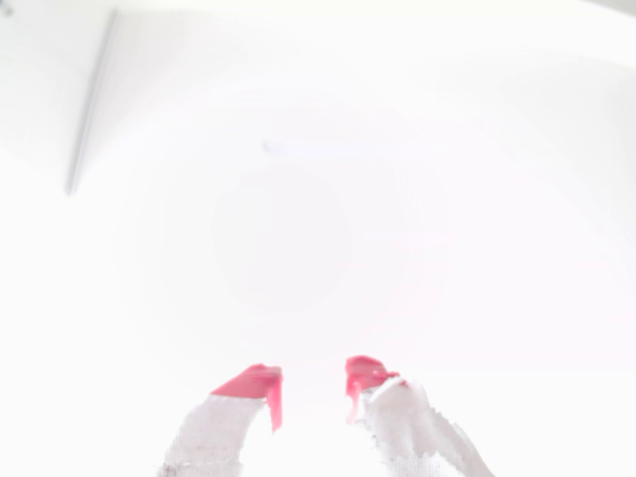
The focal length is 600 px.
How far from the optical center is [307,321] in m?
0.190

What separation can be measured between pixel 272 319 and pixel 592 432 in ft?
0.401

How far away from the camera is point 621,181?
19.5 cm

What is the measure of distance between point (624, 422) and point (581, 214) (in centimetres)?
8.0

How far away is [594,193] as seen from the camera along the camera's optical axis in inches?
7.66

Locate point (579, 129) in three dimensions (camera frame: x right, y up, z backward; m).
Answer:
(0.099, 0.042, -0.199)

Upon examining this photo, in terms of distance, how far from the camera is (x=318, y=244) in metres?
0.193

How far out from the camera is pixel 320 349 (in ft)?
0.618

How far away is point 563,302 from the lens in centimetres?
18.7

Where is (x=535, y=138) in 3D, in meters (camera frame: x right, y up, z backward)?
(0.079, 0.037, -0.199)

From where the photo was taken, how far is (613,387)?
7.19 inches

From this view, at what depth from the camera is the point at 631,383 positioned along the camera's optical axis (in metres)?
0.182

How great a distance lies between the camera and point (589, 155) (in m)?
0.197

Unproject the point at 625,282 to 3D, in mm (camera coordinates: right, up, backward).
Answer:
(114, -15, -189)
